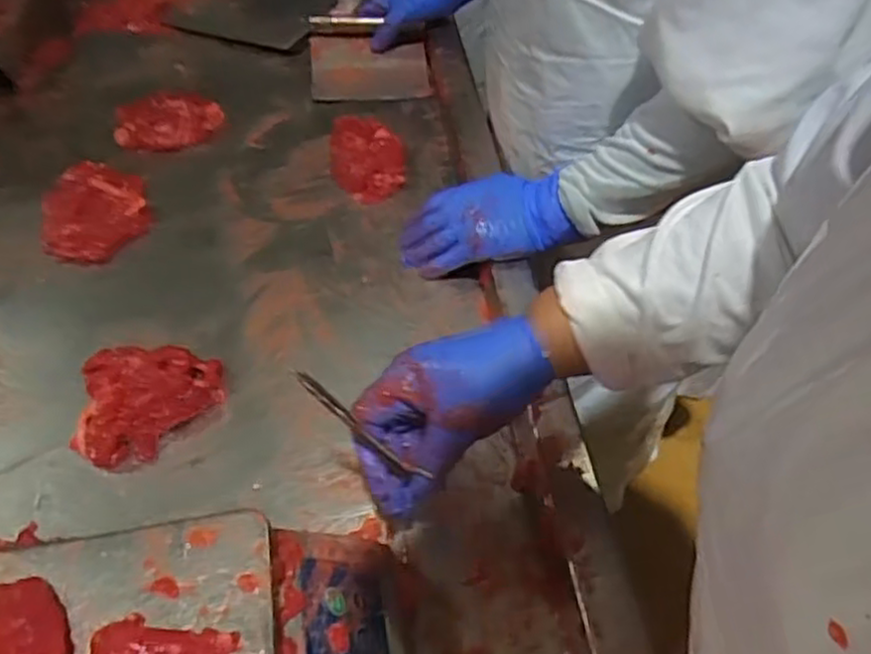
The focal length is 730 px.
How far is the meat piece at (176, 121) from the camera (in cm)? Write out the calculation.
Opposite edges: (116, 121), (225, 121)
Real span: about 12.0 cm
Span in the image = 225 - 116 = 109 px
Depth = focal length * real span / span in the image = 730 * 12.0 / 109 = 80.4 cm
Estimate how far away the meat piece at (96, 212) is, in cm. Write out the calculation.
Opposite edges: (41, 212), (151, 212)
Real span: about 11.1 cm
Span in the image = 151 - 41 = 110 px
Depth = focal length * real span / span in the image = 730 * 11.1 / 110 = 73.7 cm
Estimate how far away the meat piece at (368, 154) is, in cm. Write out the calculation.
Opposite edges: (368, 116), (368, 203)
Real span: about 9.2 cm
Span in the image = 203 - 116 = 87 px
Depth = focal length * real span / span in the image = 730 * 9.2 / 87 = 77.2 cm
